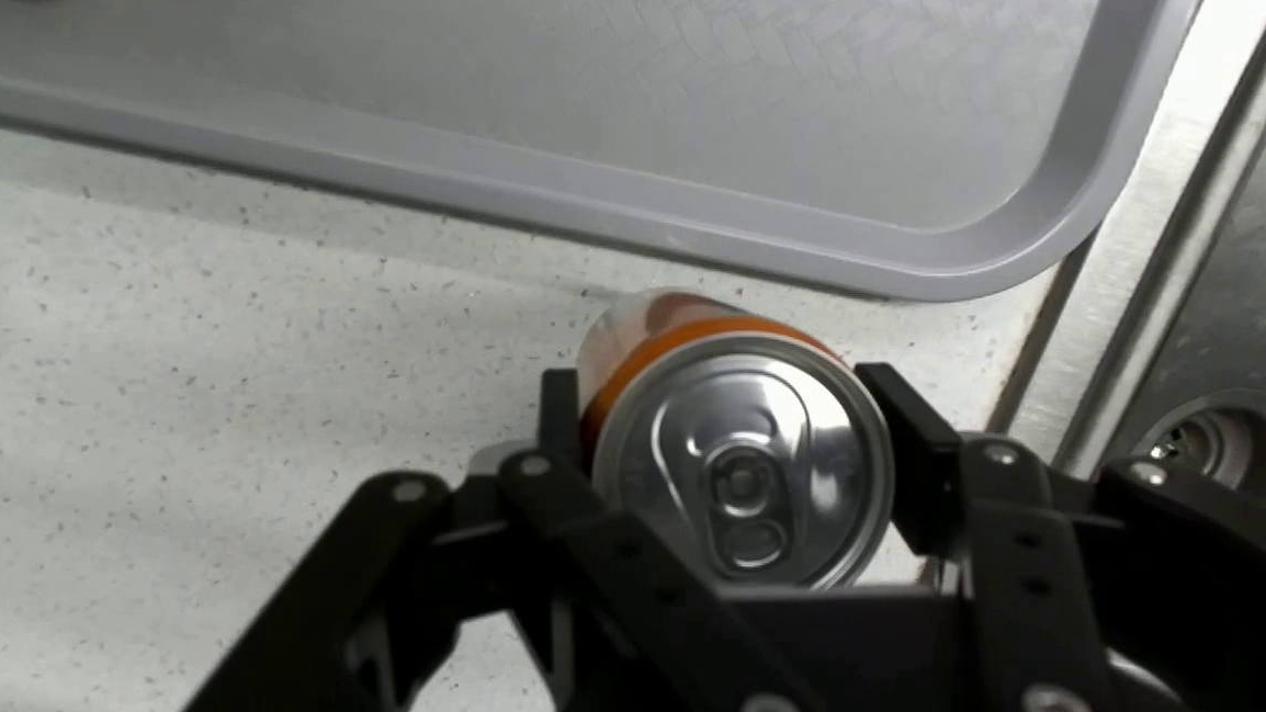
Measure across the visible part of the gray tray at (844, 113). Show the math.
True span ~ 33.7 cm
Opposite edges: (20, 119), (1149, 119)
Apparent span = 1149 - 20 = 1129 px
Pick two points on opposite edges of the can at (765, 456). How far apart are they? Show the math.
True span ~ 6.1 cm
Opposite edges: (580, 394), (892, 500)
Apparent span = sqrt((892 - 580)**2 + (500 - 394)**2) = 330 px
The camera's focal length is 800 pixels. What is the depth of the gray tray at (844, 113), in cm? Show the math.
Depth = focal length * true span / apparent span = 800 * 33.7 / 1129 = 23.9 cm
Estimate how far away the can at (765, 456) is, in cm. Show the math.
Depth = focal length * true span / apparent span = 800 * 6.1 / 330 = 14.8 cm
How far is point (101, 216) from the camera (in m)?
0.26
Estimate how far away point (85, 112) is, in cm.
23.5
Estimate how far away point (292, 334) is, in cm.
27.3
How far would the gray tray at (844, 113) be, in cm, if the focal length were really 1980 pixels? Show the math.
Depth = focal length * true span / apparent span = 1980 * 33.7 / 1129 = 59.1 cm
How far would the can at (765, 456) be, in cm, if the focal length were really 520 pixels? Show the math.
Depth = focal length * true span / apparent span = 520 * 6.1 / 330 = 9.6 cm
